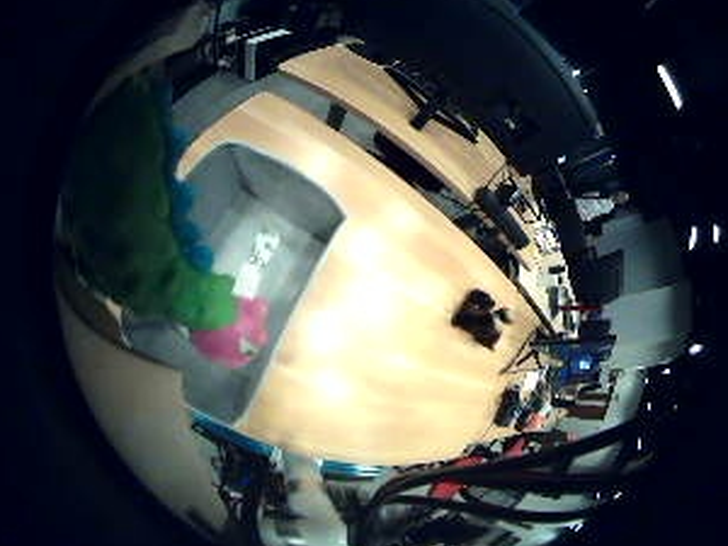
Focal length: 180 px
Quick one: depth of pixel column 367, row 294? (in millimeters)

Roughly 409 millimeters

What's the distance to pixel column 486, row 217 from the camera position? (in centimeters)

Roughly 49.8 centimeters

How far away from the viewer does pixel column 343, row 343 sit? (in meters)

Roughly 0.383 meters

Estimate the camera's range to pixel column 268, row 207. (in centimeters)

Roughly 33.9 centimeters

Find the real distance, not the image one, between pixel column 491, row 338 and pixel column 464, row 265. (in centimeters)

Roughly 23.9 centimeters

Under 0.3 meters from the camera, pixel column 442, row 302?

No

